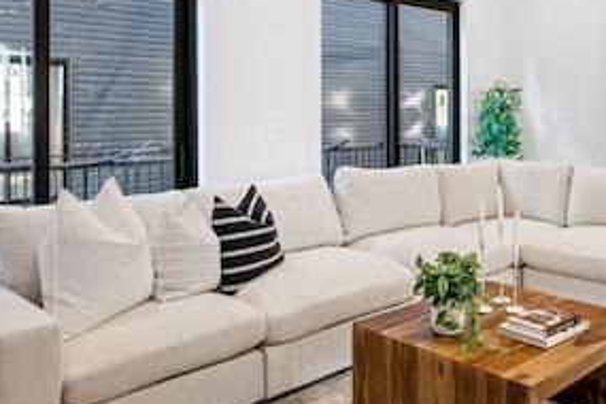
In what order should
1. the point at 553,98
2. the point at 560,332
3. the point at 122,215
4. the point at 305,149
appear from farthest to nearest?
the point at 553,98
the point at 305,149
the point at 122,215
the point at 560,332

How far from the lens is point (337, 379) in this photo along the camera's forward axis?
313 centimetres

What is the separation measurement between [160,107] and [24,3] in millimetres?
914

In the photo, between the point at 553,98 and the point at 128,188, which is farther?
the point at 553,98

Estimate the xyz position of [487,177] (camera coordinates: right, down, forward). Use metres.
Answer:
(1.42, -0.18, 4.61)

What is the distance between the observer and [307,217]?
147 inches

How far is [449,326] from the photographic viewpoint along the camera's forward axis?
237 cm

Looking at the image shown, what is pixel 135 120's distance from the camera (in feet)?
13.3

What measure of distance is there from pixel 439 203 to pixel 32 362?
2762mm

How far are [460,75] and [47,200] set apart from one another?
3.54m

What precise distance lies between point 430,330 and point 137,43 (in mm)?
2615

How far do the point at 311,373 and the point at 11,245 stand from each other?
1.35 meters

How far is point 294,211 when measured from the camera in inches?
145

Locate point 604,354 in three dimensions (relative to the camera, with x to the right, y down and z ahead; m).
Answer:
(1.10, 0.56, 2.18)

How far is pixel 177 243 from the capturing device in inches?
117

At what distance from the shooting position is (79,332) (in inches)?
104

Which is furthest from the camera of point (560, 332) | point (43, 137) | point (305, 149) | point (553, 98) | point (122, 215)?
point (553, 98)

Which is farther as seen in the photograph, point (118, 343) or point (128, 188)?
point (128, 188)

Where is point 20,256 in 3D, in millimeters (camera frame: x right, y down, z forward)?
(-1077, 190, 2834)

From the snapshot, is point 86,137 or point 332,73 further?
point 332,73

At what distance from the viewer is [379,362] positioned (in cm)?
243

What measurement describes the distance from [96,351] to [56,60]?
1.92 meters

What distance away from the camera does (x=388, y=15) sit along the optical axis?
16.6 feet
